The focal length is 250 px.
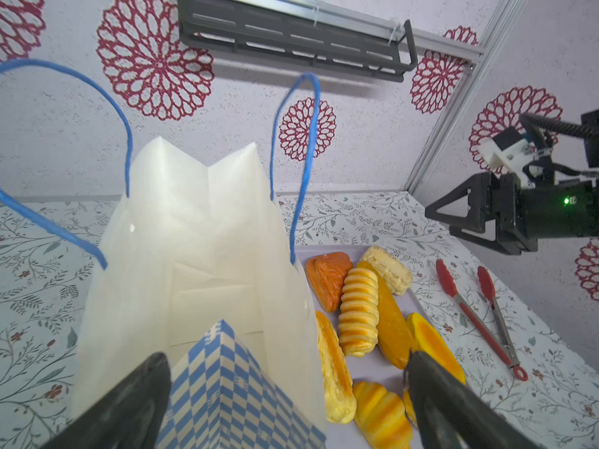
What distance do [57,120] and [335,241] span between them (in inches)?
25.30

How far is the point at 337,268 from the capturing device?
0.505 metres

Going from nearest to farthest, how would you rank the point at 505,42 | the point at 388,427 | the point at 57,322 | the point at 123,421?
the point at 123,421 → the point at 388,427 → the point at 57,322 → the point at 505,42

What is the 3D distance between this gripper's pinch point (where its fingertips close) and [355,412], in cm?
33.2

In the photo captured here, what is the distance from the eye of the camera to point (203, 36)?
0.413 metres

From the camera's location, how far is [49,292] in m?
0.397

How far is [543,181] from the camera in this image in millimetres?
312

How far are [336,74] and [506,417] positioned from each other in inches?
28.26

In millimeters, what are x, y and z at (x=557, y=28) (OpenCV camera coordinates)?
(579, -411, 584)

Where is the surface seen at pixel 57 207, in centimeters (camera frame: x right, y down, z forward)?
(-52.4, -3.4, 52.7)

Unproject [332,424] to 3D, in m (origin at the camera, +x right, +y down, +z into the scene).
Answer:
(0.044, 0.258, 0.349)

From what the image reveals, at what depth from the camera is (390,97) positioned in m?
0.721

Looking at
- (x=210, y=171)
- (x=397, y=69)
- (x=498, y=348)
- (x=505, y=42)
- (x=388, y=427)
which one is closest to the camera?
(x=210, y=171)

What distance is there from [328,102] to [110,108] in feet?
1.653

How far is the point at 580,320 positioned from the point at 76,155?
3.851 ft

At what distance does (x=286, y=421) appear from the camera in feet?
0.483

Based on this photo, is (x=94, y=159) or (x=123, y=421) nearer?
(x=123, y=421)

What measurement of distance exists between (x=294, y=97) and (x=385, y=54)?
0.226 metres

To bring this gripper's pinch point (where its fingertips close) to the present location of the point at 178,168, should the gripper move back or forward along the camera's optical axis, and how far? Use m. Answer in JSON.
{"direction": "forward", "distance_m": 0.184}

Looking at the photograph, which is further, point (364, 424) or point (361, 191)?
point (361, 191)

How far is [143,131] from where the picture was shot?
55.9cm

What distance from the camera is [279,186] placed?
78.4cm

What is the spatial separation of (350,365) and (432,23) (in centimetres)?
74.8

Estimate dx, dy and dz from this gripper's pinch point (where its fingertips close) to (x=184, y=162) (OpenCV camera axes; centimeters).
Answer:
(-12.4, -11.5, 18.1)

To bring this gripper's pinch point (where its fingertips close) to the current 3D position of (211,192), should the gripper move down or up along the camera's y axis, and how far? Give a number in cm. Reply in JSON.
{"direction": "up", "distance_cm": 8.7}

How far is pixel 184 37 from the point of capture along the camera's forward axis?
1.329 feet

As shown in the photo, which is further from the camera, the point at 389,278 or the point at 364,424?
the point at 389,278
